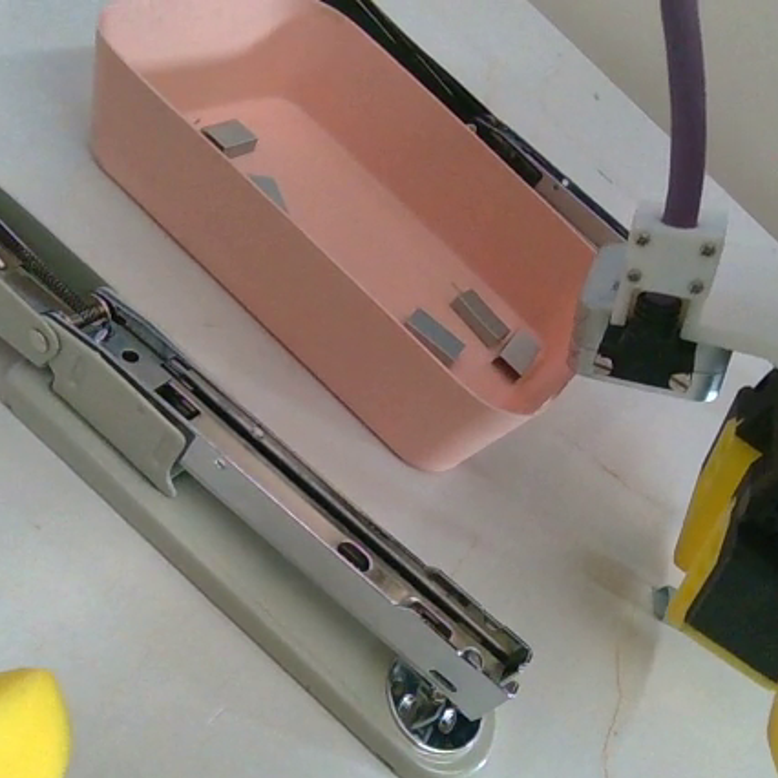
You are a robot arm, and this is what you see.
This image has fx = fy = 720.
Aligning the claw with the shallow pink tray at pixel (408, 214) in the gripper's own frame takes 0.3 cm to the left and 2.3 cm up.
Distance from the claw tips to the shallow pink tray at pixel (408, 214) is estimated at 26.0 cm.
